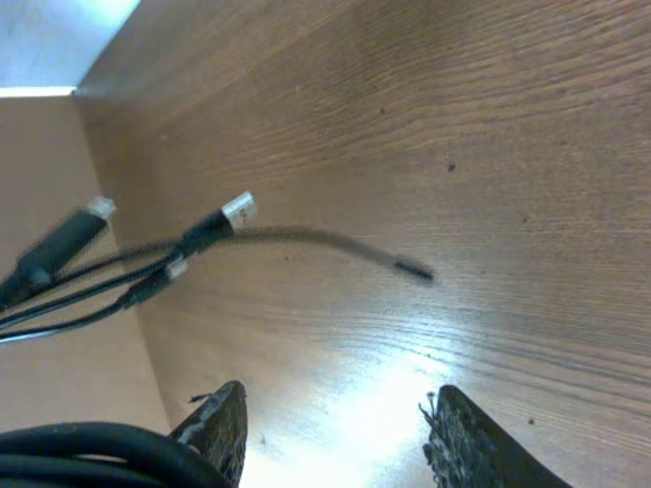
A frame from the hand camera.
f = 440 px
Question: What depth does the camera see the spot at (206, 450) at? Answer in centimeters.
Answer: 6.8

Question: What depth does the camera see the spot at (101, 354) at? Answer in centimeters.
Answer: 90.8

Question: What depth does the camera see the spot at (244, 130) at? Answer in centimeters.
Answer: 45.4

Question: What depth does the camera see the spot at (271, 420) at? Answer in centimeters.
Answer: 58.4

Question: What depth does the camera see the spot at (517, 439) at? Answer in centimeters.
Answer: 29.6

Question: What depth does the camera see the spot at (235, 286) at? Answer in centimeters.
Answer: 56.1

